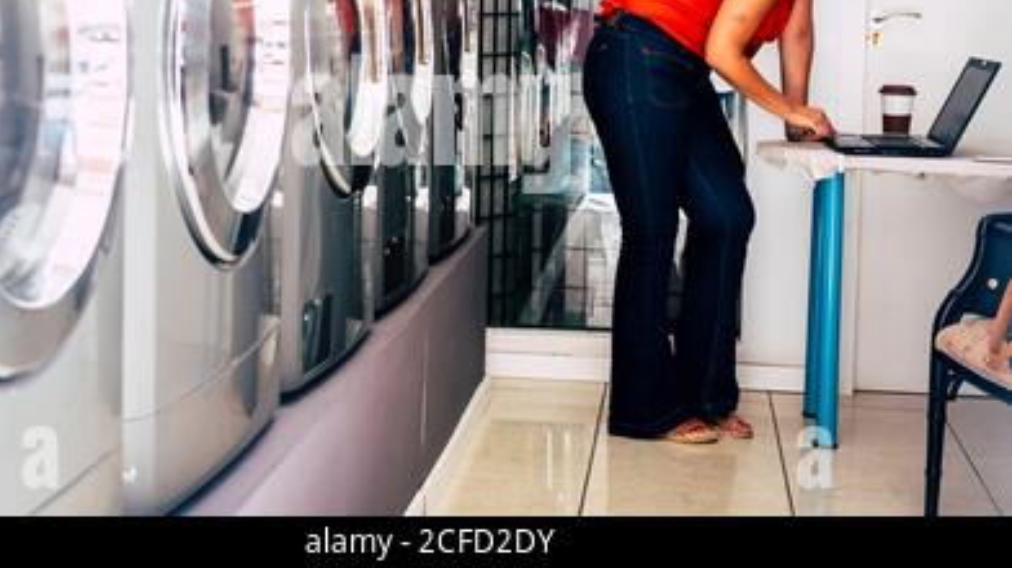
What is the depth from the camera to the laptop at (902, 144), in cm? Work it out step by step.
Edge pixels: (840, 152), (1000, 62)
True size across the view ≈ 41.7 cm
Apparent size = √((1000 − 840)² + (152 − 62)²) = 184 px
Focal length ≈ 1720 px
Distance = focal length × true size ÷ apparent size = 1720 × 41.7 ÷ 184 = 389.8 cm
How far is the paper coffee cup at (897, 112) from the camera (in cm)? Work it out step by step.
Edge pixels: (897, 84), (897, 134)
True size across the view ≈ 12.3 cm
Apparent size = 134 − 84 = 50 px
Distance = focal length × true size ÷ apparent size = 1720 × 12.3 ÷ 50 = 423.1 cm
